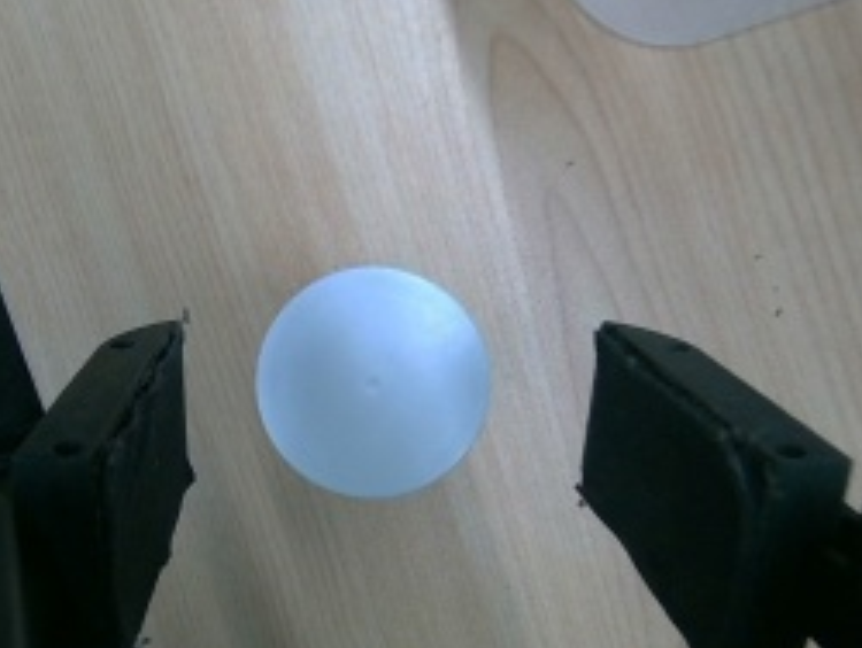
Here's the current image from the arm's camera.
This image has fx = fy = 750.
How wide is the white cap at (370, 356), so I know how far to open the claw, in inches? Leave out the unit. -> 1.6
